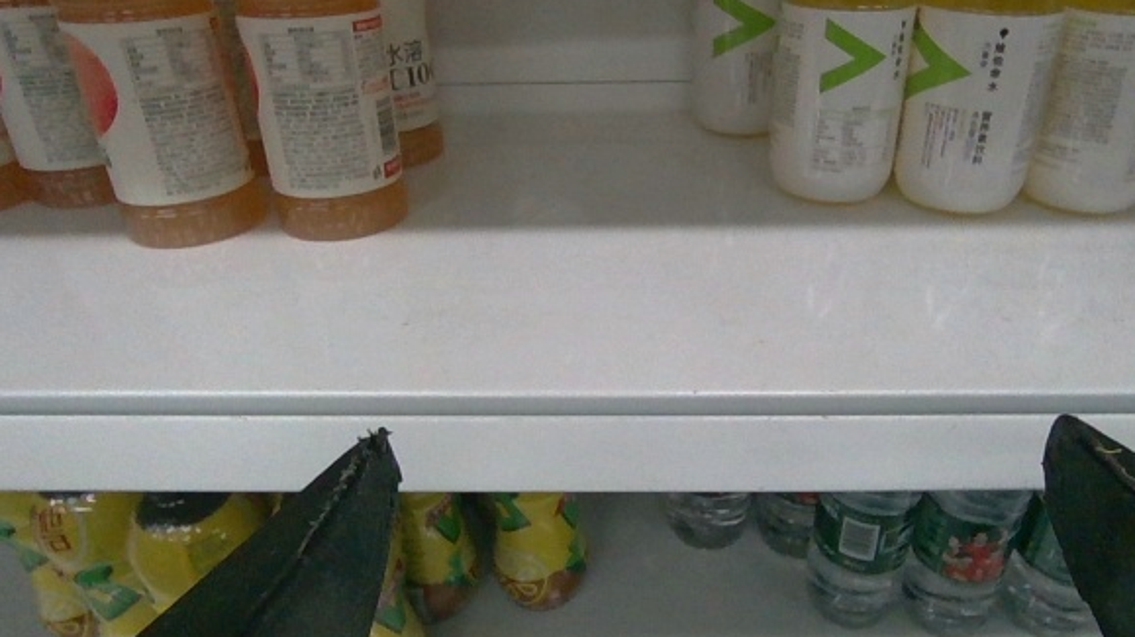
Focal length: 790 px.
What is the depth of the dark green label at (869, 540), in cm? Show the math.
Physical size: about 5.8 cm
Endpoints: (815, 532), (908, 546)
Apparent size = sqrt((908 - 815)^2 + (546 - 532)^2) = 94 px
Depth = focal length * physical size / apparent size = 790 * 5.8 / 94 = 48.7 cm
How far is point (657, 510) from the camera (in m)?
0.629
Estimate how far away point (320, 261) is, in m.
0.370
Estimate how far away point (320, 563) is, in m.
0.079
